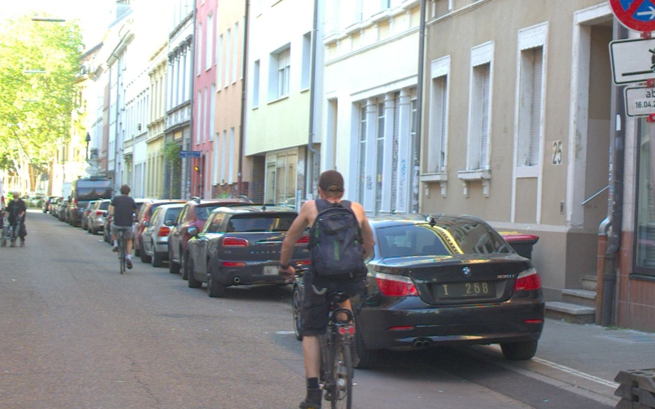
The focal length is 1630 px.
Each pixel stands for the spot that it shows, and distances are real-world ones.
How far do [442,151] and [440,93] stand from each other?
3.61 feet

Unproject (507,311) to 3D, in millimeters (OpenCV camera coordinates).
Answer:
(1666, 982, 15114)

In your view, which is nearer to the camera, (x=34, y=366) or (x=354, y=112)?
(x=34, y=366)

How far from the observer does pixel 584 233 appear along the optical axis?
69.7 feet

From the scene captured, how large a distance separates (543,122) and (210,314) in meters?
5.62

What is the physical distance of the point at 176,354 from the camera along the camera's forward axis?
16205 mm

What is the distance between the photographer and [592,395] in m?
13.6

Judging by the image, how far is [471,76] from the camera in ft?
88.8

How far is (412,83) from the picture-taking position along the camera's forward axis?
103ft

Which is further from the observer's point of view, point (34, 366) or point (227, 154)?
point (227, 154)

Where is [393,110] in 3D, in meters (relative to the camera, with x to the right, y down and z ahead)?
(1.37, -1.94, 33.93)

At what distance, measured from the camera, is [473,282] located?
49.2 feet

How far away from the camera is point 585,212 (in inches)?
838

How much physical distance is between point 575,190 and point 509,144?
3.34 metres

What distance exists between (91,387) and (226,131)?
155ft

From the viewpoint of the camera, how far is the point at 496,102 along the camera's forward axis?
26135 millimetres

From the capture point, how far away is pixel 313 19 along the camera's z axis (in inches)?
1622

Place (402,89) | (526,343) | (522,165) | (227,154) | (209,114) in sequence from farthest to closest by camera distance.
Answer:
(209,114) → (227,154) → (402,89) → (522,165) → (526,343)

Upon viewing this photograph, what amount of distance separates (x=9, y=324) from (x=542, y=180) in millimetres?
8018

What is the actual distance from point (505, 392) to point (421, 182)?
16630 mm

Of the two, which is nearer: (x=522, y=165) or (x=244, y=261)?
(x=522, y=165)

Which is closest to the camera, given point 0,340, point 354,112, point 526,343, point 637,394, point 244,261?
point 637,394

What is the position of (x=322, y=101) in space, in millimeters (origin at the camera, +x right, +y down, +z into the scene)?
(-121, -2495, 39677)
